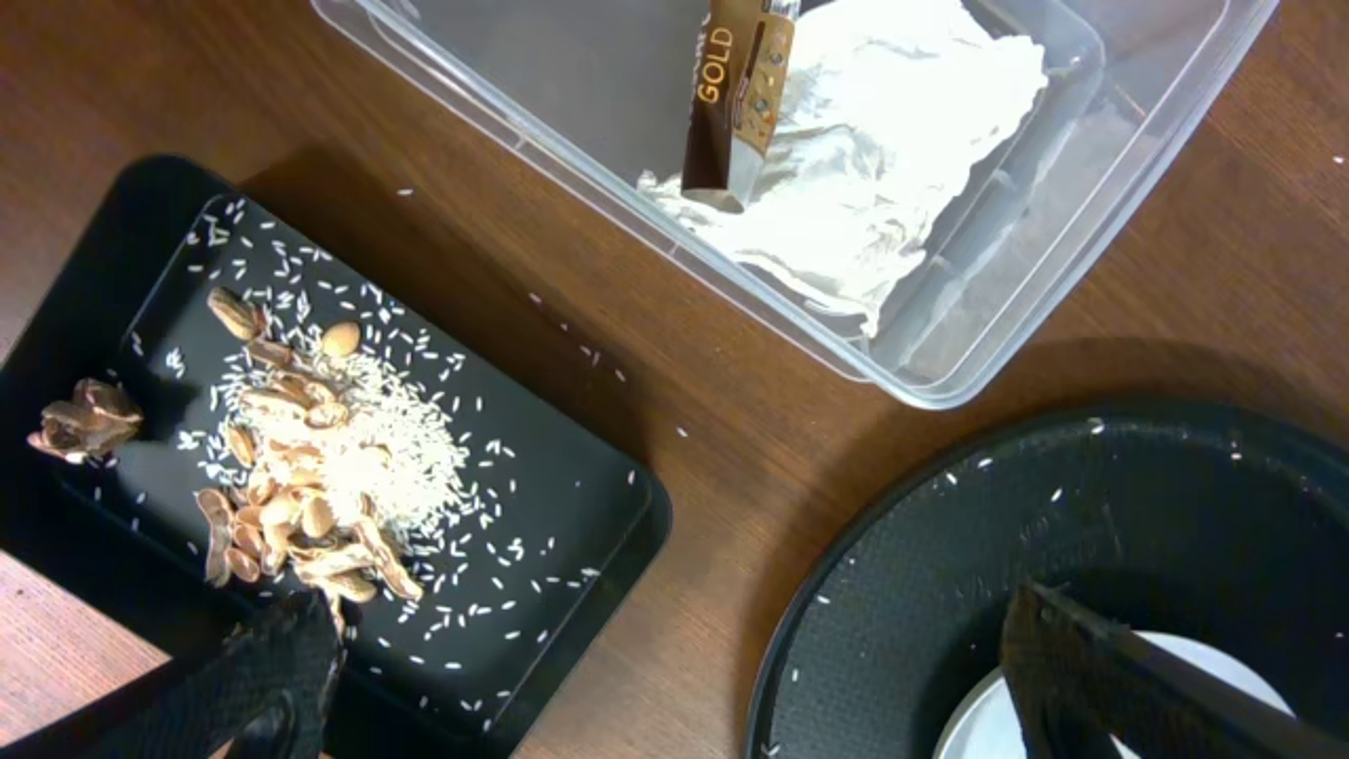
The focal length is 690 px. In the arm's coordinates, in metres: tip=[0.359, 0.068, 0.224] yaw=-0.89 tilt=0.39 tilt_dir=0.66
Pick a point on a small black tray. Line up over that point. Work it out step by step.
Small black tray: pixel (100, 523)
Where the gripper would land: (670, 418)
Offset right in the image ~ -0.275 m
Offset up in the image ~ -0.054 m
Image right, in the arm's axes = (cos(yaw), sin(yaw)) = (cos(-0.89), sin(-0.89)) = (0.629, -0.777)
Image up, in the arm's axes = (-sin(yaw), cos(yaw)) = (0.777, 0.629)
Move = offset right * image right + offset up * image up = -0.275 * (0.629, -0.777) + (-0.054) * (0.777, 0.629) = (-0.215, 0.180) m
Goal = tip + move = (0.359, 0.068) + (-0.215, 0.180) = (0.144, 0.248) m
Distance to move = sqrt((-0.215)**2 + 0.180**2) = 0.280 m
Lined up before moving (within 0.02 m)? 0.280 >= 0.02, so no
